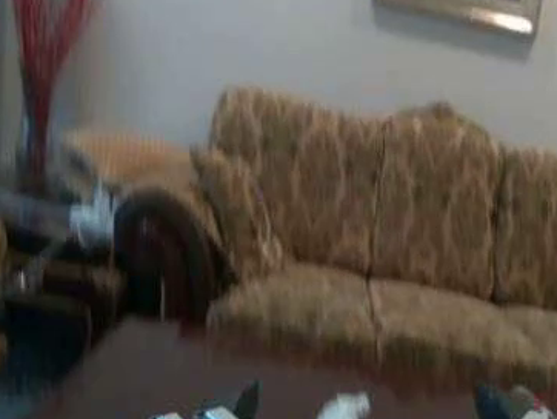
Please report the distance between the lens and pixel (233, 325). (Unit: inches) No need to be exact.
~59 inches

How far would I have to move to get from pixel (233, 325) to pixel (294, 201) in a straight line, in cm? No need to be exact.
~68 centimeters

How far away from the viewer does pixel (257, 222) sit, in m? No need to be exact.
~1.78 meters

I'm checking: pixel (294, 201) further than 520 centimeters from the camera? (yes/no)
No

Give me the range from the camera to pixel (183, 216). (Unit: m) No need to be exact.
~1.56 meters

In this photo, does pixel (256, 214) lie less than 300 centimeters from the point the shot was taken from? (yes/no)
Yes

